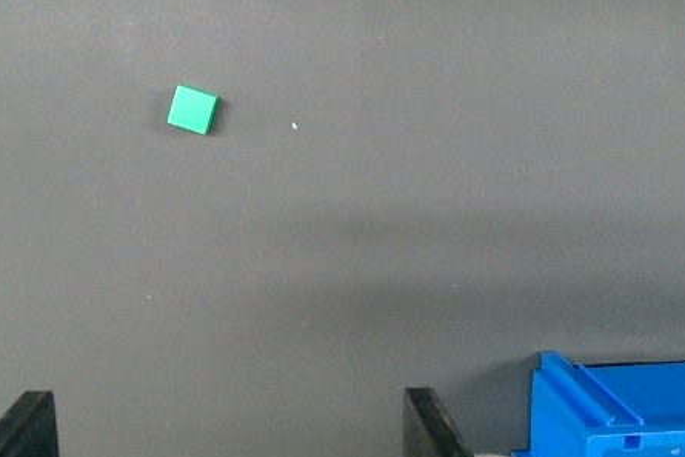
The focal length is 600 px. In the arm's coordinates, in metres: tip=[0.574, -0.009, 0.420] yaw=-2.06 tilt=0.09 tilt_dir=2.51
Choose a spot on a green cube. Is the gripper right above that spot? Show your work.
Green cube: pixel (193, 110)
Going straight down, the gripper lands at: (264, 189)
Gap right in the image: about -0.063 m
Gap up in the image: about 0.078 m
Image right, in the arm's axes = (cos(yaw), sin(yaw)) = (cos(-2.06), sin(-2.06)) = (-0.470, -0.883)
Image up, in the arm's axes = (-sin(yaw), cos(yaw)) = (0.883, -0.470)
Move = gap right * image right + gap up * image up = -0.063 * (-0.470, -0.883) + 0.078 * (0.883, -0.470) = (0.098, 0.019) m
Target = tip + move = (0.574, -0.009) + (0.098, 0.019) = (0.672, 0.010) m
Length of the move = sqrt(0.098^2 + 0.019^2) = 0.100 m
Lined up (within 0.02 m)? 0.100 >= 0.02, so no
